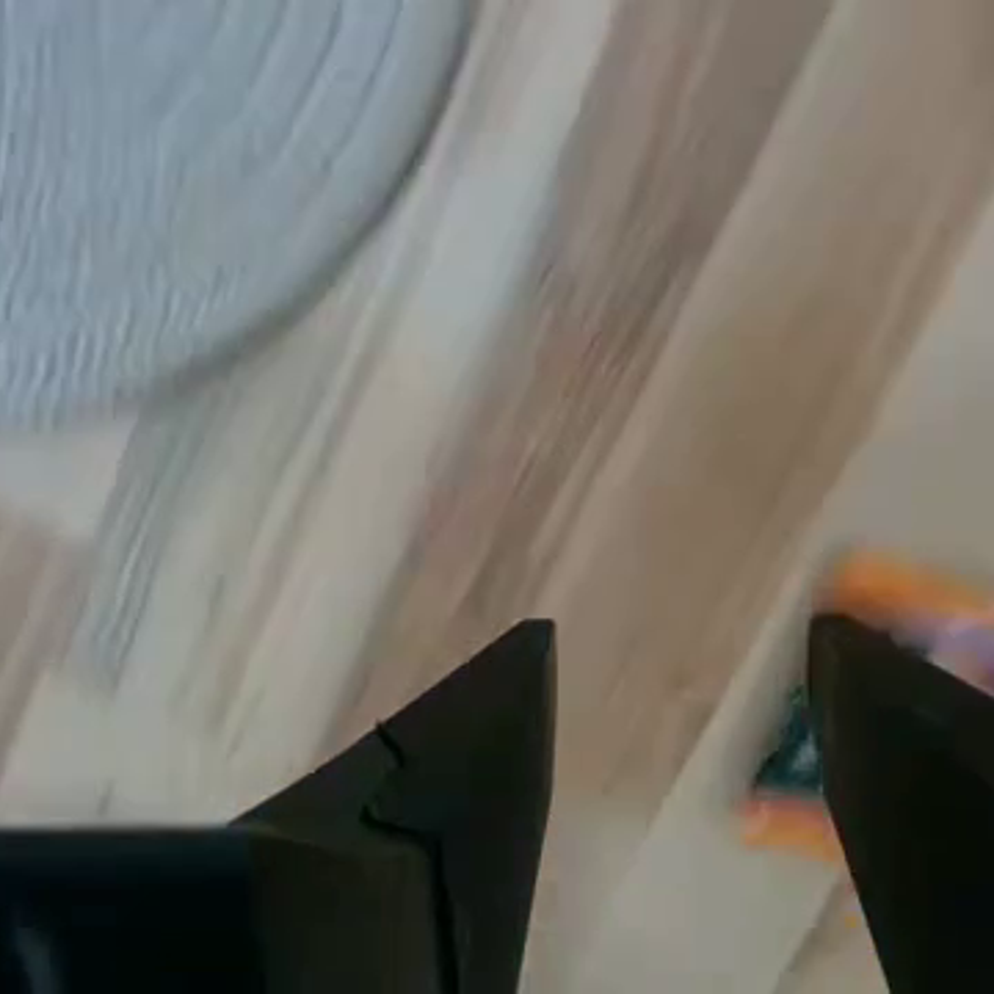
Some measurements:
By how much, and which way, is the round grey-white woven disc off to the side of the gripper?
10.9 cm left, roughly.

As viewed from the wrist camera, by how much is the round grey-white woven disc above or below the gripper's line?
Should be 5.5 cm up.

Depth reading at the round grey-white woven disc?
I'd say 15.8 cm.

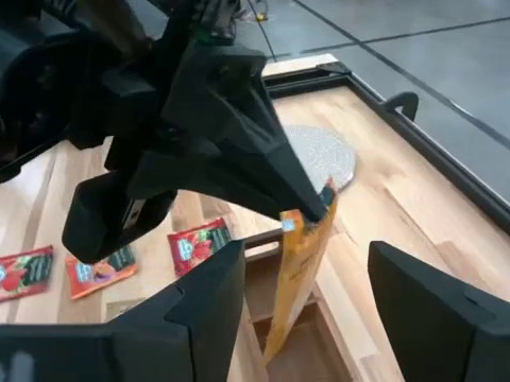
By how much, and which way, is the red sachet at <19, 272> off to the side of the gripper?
31.7 cm left, roughly.

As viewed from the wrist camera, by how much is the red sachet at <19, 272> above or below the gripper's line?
Should be 17.7 cm down.

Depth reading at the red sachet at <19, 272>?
I'd say 41.0 cm.

